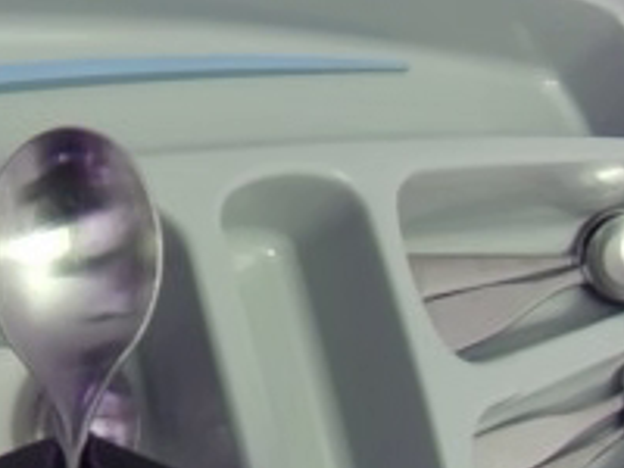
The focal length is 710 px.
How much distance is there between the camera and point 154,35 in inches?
8.75

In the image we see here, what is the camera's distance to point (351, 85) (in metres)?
0.272

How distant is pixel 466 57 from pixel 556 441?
17.1cm

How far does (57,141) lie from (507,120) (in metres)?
0.265

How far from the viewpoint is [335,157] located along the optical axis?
0.596ft

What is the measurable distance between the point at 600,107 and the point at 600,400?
0.518 feet

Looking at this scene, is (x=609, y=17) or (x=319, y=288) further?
(x=609, y=17)

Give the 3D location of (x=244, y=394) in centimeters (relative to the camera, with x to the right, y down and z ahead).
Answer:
(-1.3, 3.3, 14.5)

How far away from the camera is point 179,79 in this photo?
22.4 centimetres

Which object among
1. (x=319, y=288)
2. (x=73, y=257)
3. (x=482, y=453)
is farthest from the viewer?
(x=482, y=453)

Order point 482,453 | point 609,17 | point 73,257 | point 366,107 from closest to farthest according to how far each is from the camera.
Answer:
point 73,257 → point 482,453 → point 366,107 → point 609,17

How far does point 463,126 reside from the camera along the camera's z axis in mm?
304

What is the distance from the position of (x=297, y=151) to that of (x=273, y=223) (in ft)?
0.073

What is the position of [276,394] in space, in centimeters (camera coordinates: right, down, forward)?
(-0.8, 4.2, 18.4)

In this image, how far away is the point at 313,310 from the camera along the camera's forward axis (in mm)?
192

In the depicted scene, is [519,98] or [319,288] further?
[519,98]

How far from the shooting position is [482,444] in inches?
9.08

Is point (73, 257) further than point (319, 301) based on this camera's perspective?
No

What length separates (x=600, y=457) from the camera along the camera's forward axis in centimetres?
26.7

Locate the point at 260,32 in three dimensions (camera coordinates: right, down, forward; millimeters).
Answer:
(-16, -72, 248)

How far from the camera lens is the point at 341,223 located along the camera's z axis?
185 millimetres

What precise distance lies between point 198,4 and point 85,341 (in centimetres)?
15.5

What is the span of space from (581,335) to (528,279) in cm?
3.3
